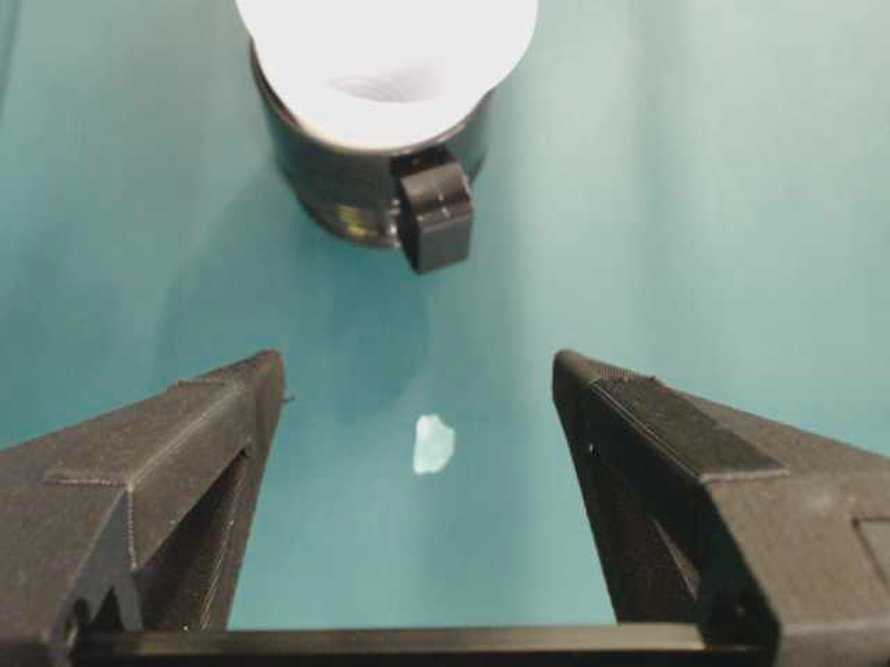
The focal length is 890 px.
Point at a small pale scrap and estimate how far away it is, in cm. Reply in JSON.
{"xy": [434, 437], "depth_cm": 27.4}
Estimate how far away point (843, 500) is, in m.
0.093
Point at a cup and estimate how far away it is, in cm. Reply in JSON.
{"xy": [419, 125], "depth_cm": 22.4}
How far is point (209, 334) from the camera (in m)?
0.286
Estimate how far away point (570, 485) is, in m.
0.269
